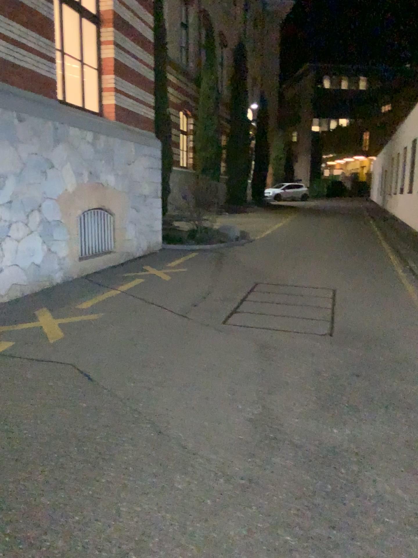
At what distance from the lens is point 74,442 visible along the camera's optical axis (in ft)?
8.90

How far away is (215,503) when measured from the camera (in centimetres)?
224

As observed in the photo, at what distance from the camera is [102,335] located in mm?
4547

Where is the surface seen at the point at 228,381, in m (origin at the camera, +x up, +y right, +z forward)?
(-0.85, 0.16, 3.60)

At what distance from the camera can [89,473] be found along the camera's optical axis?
244cm

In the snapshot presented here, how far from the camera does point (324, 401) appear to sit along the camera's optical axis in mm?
3309

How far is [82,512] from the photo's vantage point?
2.16m

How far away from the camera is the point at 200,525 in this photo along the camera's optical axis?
82.9 inches

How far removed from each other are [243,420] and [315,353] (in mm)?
1429

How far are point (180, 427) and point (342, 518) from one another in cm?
112

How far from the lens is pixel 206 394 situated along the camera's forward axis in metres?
3.38

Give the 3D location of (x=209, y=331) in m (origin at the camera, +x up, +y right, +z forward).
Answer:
(-0.60, 0.01, 4.77)

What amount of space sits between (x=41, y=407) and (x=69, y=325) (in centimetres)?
183

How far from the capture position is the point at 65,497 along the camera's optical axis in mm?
2256

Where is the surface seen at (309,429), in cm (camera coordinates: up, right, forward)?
(-99, 64, 293)

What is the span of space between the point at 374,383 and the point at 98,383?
2.14 m

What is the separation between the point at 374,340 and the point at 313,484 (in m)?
2.42
